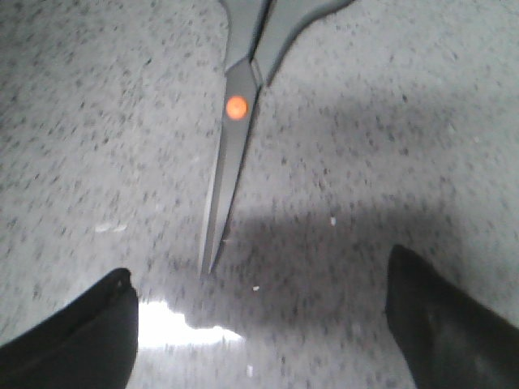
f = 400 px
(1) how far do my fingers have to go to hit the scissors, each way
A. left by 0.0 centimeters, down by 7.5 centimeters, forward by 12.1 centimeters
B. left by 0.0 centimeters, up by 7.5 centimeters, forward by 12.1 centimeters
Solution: B.
